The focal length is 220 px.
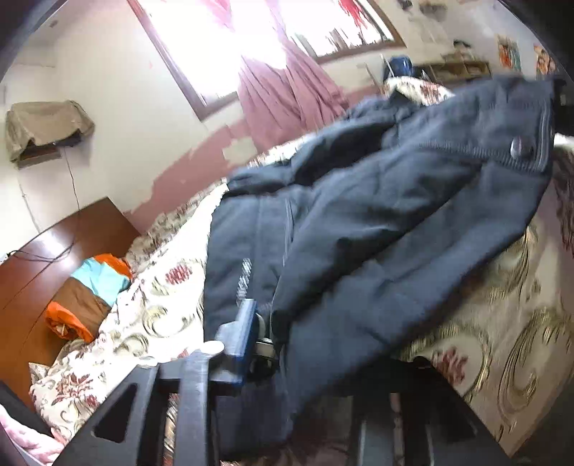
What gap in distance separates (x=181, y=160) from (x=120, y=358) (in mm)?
1407

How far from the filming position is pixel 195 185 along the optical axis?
4.531 feet

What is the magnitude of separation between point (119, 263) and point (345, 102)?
5.317 ft

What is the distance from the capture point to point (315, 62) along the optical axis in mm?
1056

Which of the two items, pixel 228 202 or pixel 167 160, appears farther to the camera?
pixel 167 160

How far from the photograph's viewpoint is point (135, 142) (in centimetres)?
115.3

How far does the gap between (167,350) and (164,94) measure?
1576mm

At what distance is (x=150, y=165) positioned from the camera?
1257 mm

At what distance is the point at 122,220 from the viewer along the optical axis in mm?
1272

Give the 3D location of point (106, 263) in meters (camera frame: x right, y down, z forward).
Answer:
(-0.815, 0.064, 0.783)

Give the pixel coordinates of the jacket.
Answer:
[376, 201]

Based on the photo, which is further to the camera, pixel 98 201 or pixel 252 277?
pixel 98 201

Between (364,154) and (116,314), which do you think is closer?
(364,154)

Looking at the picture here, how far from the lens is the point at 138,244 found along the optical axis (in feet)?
3.792

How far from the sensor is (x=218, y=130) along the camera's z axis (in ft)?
4.071

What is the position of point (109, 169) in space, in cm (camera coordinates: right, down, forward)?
(-127.6, -59.5, 117.7)

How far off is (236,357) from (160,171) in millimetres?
1583

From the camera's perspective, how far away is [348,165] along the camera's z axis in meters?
0.340

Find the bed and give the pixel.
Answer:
(502,341)
